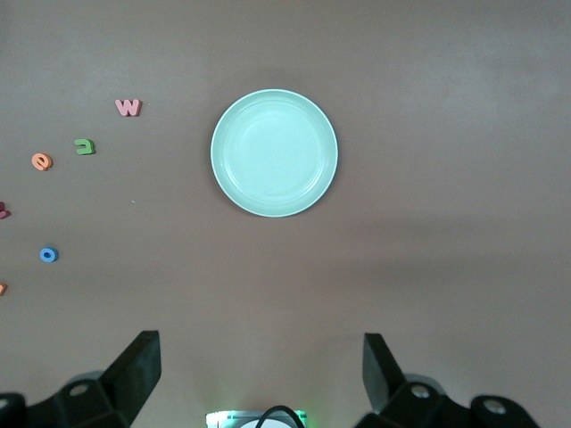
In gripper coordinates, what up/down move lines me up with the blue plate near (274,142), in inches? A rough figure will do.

up 5

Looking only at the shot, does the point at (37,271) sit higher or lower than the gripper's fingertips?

higher

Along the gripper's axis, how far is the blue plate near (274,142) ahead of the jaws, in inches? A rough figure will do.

16

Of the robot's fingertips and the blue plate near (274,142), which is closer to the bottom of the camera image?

the robot's fingertips

